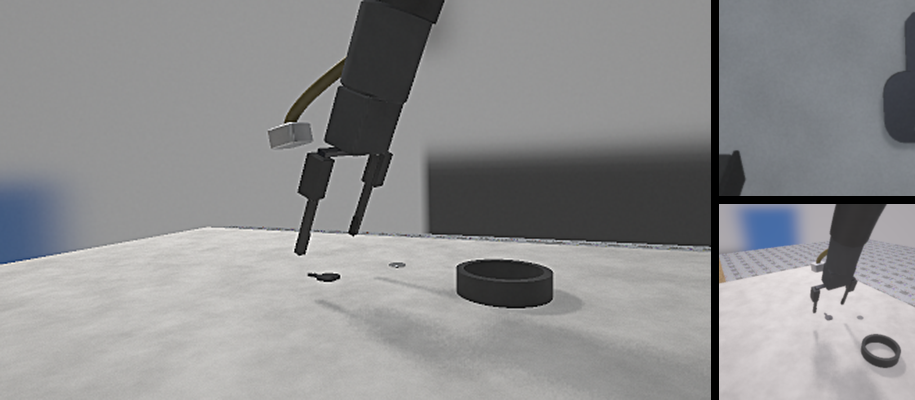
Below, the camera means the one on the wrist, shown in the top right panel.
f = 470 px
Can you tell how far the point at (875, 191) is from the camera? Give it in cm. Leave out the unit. 16.1
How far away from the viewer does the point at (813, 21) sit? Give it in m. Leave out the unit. 0.154
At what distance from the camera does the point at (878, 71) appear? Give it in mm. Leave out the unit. 155
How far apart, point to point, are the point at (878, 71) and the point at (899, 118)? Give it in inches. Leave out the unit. 0.7
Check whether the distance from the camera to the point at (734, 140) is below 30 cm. yes
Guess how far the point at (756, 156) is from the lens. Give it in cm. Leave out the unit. 16.2
